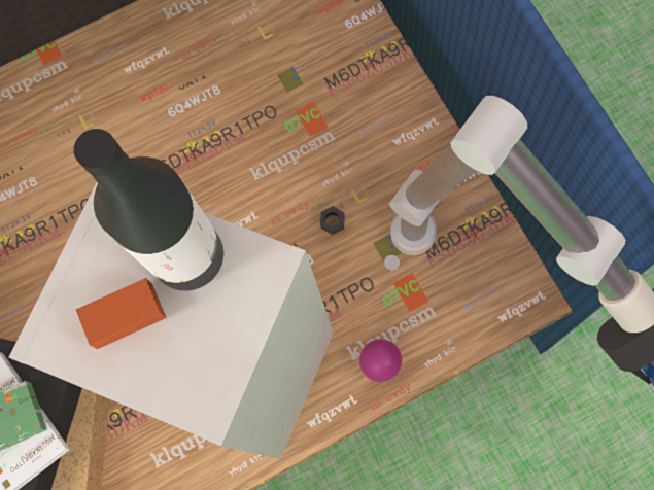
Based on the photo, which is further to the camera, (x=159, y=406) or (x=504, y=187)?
(x=504, y=187)

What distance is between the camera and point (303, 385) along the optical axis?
129.0cm

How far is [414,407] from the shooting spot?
2011mm

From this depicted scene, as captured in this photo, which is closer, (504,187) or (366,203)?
(366,203)

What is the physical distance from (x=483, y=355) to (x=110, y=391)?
0.679 metres

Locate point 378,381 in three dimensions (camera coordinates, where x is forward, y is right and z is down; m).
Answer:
(1.344, 0.079, 0.209)

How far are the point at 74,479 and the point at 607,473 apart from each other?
1199 mm

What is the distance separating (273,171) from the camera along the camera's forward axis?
4.870 ft

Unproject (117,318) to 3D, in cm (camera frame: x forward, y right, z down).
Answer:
(87.6, -20.6, 7.3)

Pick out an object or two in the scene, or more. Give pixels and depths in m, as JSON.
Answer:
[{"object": "ball", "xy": [380, 360], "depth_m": 1.323}, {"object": "nut", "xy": [332, 228], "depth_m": 1.431}]

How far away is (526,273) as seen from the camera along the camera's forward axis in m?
1.411

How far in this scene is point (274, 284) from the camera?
90.3 centimetres

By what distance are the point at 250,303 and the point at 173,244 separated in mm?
161

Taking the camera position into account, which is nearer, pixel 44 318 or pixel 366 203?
pixel 44 318

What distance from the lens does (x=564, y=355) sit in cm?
201.9

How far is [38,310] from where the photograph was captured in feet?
2.990

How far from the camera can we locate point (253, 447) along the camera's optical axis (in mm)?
1062

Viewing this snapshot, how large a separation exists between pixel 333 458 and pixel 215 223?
3.904 feet
